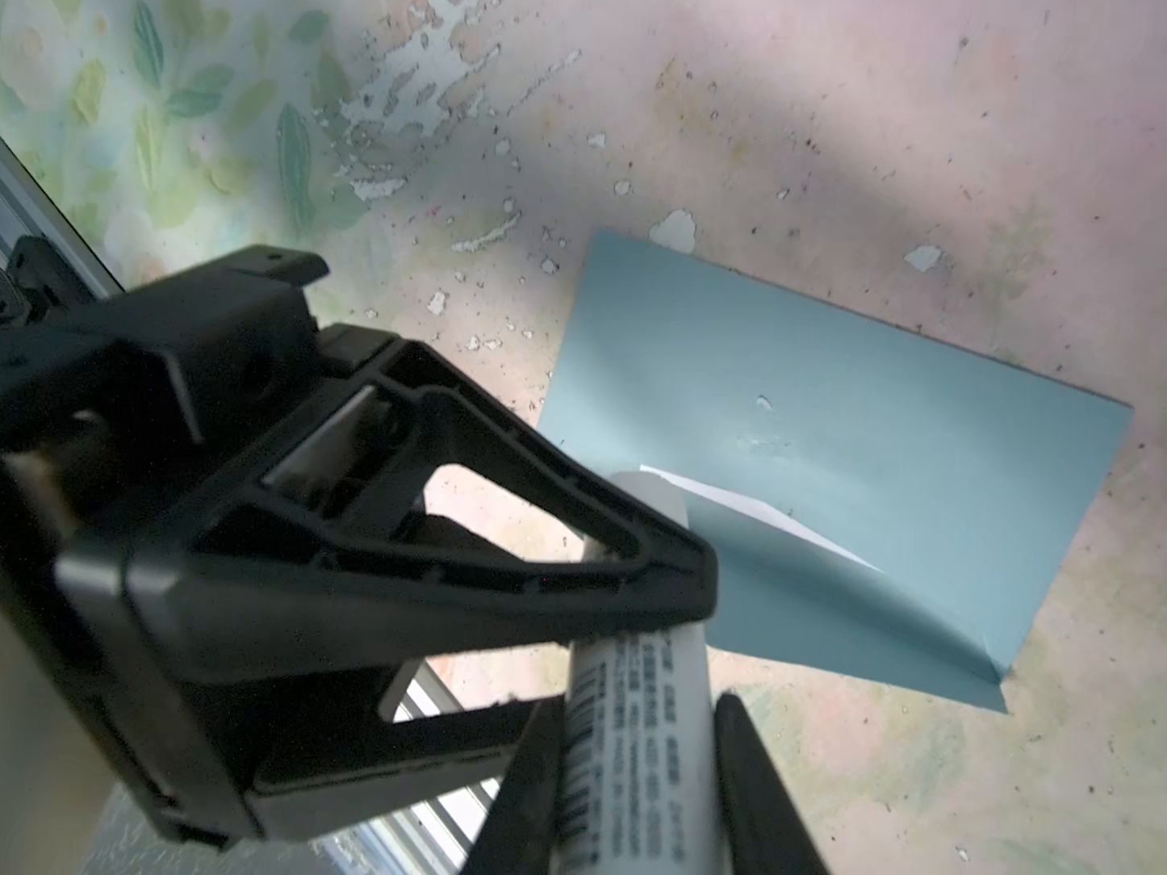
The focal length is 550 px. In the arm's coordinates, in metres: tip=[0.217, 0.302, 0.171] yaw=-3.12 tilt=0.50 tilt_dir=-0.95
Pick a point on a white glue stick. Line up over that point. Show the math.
White glue stick: pixel (637, 812)
Spot straight below the gripper: (731, 512)
Offset right in the picture: about 0.009 m (as if seen from straight overhead; perspective puts the point's pixel left of the landing spot)
Offset up in the picture: about 0.005 m (as if seen from straight overhead; perspective puts the point's pixel below the landing spot)
Picture right, in the arm's axes = (cos(yaw), sin(yaw)) = (cos(-3.12), sin(-3.12)) = (-1.000, -0.022)
Picture up, in the arm's axes = (-sin(yaw), cos(yaw)) = (0.022, -1.000)
Move = offset right * picture right + offset up * picture up = 0.009 * (-1.000, -0.022) + 0.005 * (0.022, -1.000) = (-0.009, -0.005) m
Goal = tip + move = (0.217, 0.302) + (-0.009, -0.005) = (0.208, 0.297) m
Distance to move = sqrt((-0.009)^2 + (-0.005)^2) = 0.010 m
Lined up before the move (within 0.02 m)? 0.010 < 0.02, so yes
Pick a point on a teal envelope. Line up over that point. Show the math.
Teal envelope: pixel (885, 469)
Spot straight below the gripper: (731, 512)
Offset right in the picture: about 0.062 m
Offset up in the picture: about 0.021 m
Picture right, in the arm's axes = (cos(yaw), sin(yaw)) = (cos(-3.12), sin(-3.12)) = (-1.000, -0.022)
Picture up, in the arm's axes = (-sin(yaw), cos(yaw)) = (0.022, -1.000)
Move = offset right * picture right + offset up * picture up = 0.062 * (-1.000, -0.022) + 0.021 * (0.022, -1.000) = (-0.062, -0.022) m
Goal = tip + move = (0.217, 0.302) + (-0.062, -0.022) = (0.155, 0.280) m
Distance to move = sqrt((-0.062)^2 + (-0.022)^2) = 0.066 m
Lined up before the move (within 0.02 m)? 0.066 >= 0.02, so no
